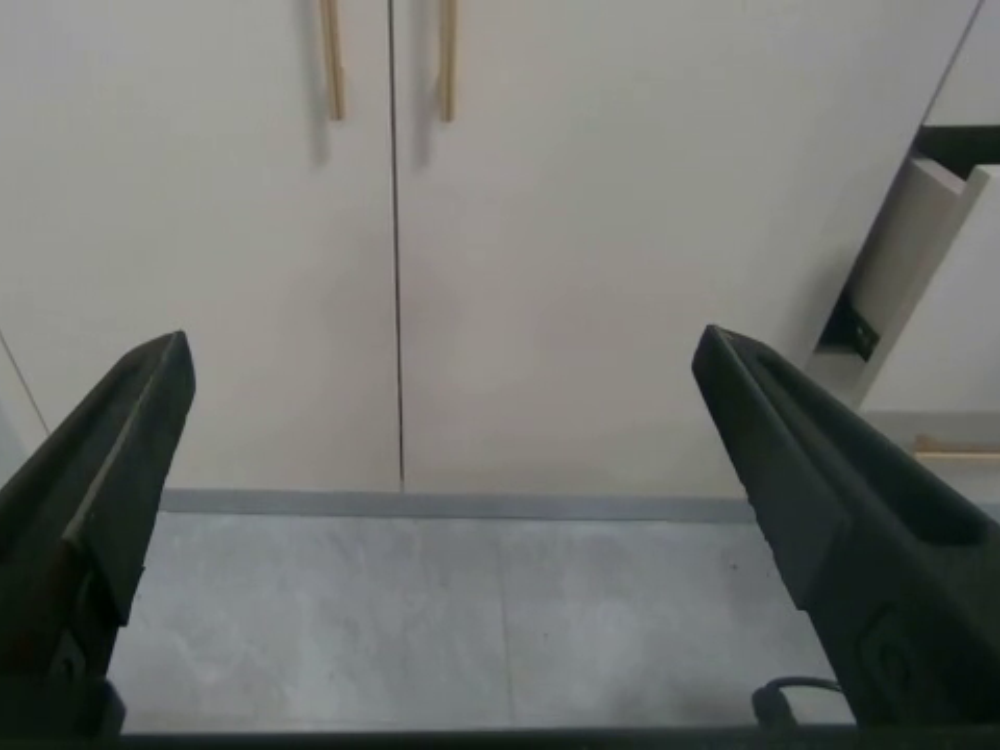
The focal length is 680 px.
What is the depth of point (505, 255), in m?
0.61
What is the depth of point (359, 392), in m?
0.72
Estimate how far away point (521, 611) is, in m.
0.81
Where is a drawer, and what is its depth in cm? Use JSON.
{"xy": [957, 282], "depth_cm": 50.8}
